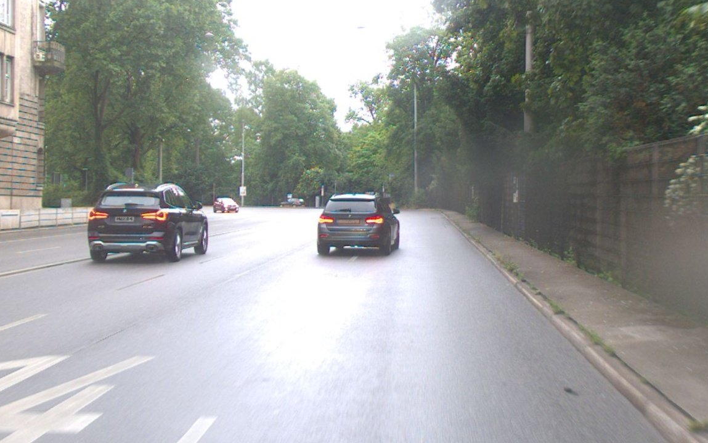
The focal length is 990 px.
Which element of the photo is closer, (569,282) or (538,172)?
(569,282)

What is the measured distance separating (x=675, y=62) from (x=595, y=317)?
511 cm

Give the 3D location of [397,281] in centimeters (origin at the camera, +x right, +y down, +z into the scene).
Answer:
(76, 98, 1728)

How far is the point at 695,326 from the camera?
9931 mm

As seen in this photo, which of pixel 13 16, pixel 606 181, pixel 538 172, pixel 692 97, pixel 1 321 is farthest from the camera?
pixel 13 16

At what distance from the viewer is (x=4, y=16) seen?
45976 mm

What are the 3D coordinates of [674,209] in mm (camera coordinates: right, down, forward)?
(3805, -134, 11582)

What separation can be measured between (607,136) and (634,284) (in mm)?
2218

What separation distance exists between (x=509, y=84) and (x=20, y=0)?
84.9 feet

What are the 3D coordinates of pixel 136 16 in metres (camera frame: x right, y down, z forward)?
(-13.92, -12.51, 64.82)

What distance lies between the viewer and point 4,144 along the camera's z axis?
157 ft

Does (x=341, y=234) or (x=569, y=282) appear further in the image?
(x=341, y=234)

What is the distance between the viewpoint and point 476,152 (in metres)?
34.6

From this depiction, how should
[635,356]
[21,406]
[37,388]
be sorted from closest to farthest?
[21,406] → [37,388] → [635,356]

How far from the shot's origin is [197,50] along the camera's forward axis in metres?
70.2

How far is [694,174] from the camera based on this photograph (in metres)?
12.6

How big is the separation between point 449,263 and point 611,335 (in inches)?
458

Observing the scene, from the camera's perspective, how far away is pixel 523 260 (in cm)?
2014

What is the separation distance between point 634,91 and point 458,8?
19.2 meters

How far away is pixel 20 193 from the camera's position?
49.9 m

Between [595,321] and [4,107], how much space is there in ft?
130

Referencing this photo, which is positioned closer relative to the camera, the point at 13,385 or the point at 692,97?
the point at 13,385

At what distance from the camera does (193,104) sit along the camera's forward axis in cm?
6842
